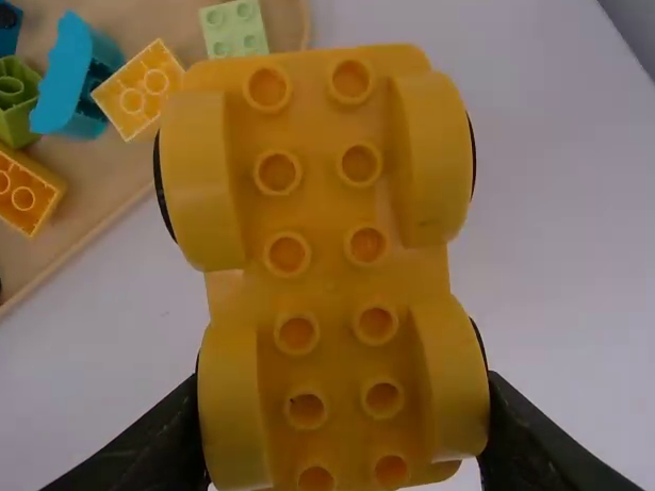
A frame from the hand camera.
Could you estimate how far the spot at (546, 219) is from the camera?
about 23.7 cm
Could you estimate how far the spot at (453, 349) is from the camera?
about 8.0 cm
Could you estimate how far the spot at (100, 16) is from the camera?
about 23.7 cm
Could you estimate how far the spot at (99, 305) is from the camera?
about 25.6 cm
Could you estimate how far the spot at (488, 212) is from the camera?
about 23.8 cm
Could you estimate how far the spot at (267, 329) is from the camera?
about 8.2 cm
